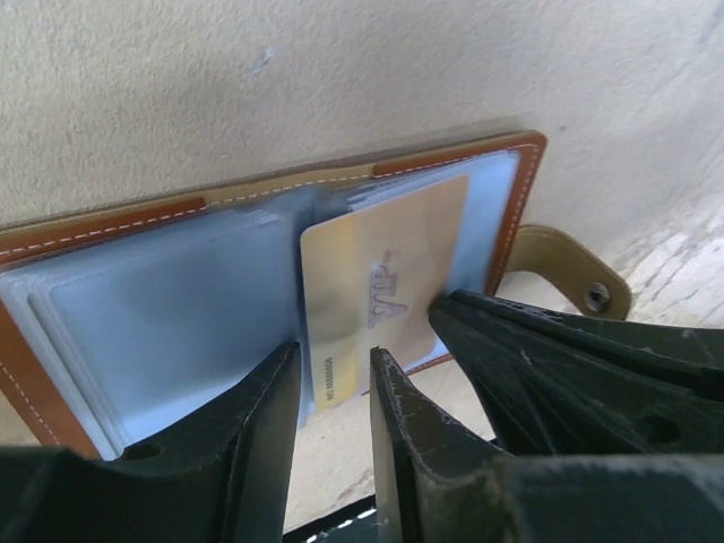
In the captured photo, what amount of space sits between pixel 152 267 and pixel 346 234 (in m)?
0.05

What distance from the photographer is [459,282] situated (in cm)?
17.2

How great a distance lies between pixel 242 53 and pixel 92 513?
92mm

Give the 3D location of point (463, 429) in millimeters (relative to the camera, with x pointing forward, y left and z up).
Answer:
(86, -18, -28)

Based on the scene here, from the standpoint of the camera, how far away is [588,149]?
170 millimetres

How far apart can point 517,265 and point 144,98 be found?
14.0cm

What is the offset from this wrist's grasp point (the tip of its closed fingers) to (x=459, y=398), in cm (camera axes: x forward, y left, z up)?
(10.0, -5.9, -3.9)

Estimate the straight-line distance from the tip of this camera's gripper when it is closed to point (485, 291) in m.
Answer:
0.07

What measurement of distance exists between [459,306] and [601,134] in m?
0.08

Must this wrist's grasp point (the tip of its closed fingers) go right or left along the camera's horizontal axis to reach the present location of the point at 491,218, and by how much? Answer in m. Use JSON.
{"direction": "right", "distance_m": 0.051}

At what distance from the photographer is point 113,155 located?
0.338ft

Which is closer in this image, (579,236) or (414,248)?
(414,248)

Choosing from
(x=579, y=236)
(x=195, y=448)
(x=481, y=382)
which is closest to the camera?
(x=195, y=448)

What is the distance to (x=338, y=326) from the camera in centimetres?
15.4

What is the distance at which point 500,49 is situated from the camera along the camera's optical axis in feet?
0.42

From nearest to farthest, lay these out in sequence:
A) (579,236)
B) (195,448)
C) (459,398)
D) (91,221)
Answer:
(195,448), (91,221), (579,236), (459,398)

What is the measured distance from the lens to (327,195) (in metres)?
0.13

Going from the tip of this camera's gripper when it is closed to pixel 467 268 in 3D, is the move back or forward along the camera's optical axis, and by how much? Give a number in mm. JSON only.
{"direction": "forward", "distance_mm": 21}

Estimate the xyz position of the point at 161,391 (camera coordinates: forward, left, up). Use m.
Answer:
(0.136, 0.057, -0.034)

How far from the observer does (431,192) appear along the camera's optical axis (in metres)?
0.14

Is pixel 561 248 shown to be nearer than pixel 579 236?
Yes

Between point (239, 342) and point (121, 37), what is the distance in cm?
8.1

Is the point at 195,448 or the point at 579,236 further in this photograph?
the point at 579,236

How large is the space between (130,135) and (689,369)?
0.461 feet

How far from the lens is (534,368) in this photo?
0.14m

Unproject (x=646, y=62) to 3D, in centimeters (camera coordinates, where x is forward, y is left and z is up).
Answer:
(15.6, -9.2, 6.7)

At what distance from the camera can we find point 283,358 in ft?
0.42
